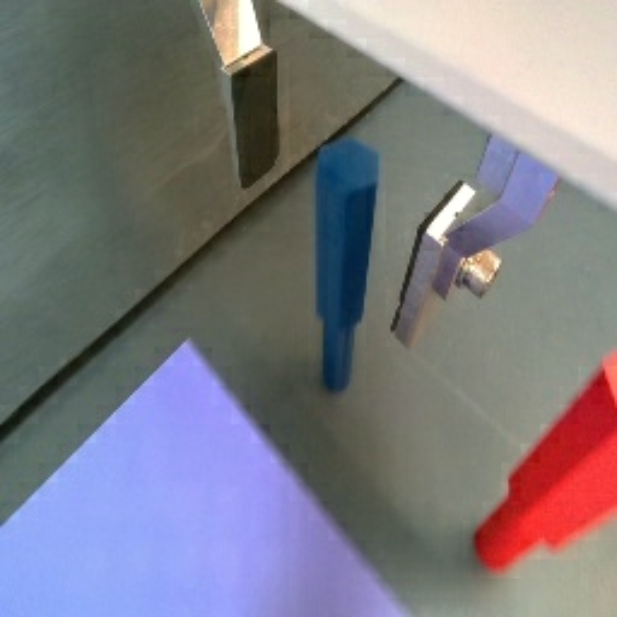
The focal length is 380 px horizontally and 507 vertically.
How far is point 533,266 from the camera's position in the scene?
0.232m

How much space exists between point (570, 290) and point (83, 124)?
0.941 feet

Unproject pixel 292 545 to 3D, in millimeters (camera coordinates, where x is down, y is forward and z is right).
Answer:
(53, 113, -3)

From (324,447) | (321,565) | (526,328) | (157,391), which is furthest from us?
(526,328)

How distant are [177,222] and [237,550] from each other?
16.1cm

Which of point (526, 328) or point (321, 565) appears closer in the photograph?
point (321, 565)

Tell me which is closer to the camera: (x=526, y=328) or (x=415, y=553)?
(x=415, y=553)

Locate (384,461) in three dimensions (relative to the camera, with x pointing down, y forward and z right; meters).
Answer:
(0.054, 0.179, 0.039)

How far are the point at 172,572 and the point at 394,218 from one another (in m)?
0.206

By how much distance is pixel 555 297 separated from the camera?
0.722ft

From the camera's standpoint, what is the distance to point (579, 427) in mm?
92

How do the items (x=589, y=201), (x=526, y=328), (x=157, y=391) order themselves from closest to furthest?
(x=157, y=391), (x=526, y=328), (x=589, y=201)

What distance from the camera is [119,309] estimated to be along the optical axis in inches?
8.38

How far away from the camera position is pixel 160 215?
22.5cm

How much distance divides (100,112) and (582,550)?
28.4 cm

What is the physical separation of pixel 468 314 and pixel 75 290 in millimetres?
219

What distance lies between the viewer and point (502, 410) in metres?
0.188

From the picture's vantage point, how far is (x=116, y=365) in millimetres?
210

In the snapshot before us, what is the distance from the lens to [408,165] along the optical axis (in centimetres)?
28.3

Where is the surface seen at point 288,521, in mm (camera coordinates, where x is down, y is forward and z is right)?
(49, 116, -4)

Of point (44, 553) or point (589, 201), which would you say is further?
point (589, 201)

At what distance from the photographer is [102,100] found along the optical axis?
208 millimetres

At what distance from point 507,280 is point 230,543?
0.197m
